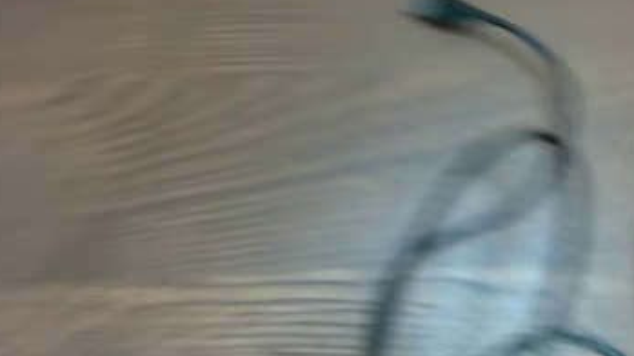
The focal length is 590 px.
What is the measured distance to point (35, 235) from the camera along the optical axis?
1.124 feet

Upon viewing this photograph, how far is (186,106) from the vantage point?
1.177 ft

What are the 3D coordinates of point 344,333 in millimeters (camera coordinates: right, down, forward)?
(15, 81, 305)

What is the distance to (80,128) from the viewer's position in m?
0.36

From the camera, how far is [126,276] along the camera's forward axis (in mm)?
329

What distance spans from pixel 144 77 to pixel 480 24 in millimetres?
203

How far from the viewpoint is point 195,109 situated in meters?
0.36

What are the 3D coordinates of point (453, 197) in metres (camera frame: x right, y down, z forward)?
(0.076, 0.011, 0.323)

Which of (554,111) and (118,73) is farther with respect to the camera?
(118,73)

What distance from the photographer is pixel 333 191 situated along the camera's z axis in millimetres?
331

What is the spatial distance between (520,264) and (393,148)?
0.10 meters

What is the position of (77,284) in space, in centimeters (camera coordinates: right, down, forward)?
(-12.6, 5.7, 33.0)

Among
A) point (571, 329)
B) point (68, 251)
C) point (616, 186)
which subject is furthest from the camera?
point (68, 251)

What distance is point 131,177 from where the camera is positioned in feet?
1.14

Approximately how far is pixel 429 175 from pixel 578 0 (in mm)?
149

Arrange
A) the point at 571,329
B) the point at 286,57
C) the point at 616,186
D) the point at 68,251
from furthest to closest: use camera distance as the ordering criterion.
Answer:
the point at 286,57
the point at 68,251
the point at 616,186
the point at 571,329

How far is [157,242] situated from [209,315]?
0.05 metres

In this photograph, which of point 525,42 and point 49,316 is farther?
point 525,42

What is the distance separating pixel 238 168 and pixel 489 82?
0.504 ft

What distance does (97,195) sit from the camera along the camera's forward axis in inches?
13.63

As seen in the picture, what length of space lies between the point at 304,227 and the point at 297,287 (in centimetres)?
3.3

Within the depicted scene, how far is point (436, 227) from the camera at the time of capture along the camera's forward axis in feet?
1.04
